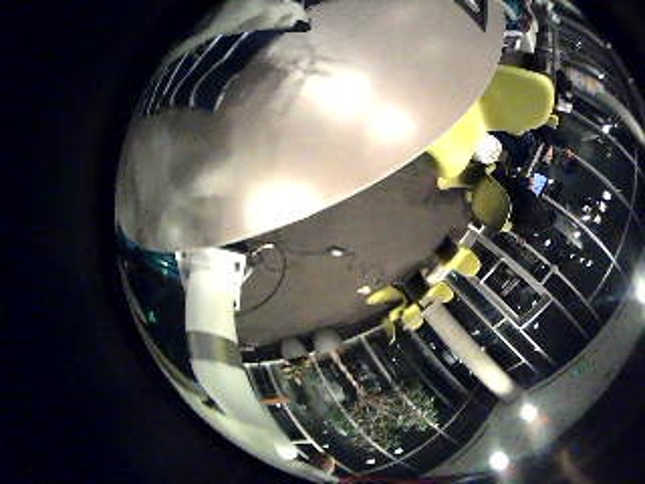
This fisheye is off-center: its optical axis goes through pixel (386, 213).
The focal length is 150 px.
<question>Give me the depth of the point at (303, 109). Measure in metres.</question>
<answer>0.10 m</answer>
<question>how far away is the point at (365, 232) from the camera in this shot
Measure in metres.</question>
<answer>1.38 m</answer>
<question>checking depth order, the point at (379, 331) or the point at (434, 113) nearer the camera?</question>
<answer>the point at (434, 113)</answer>
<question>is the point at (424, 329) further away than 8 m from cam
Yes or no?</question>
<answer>no</answer>
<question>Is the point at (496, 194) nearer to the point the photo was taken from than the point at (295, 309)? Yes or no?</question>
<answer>yes</answer>
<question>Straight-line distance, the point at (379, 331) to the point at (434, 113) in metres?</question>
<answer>4.39 m</answer>
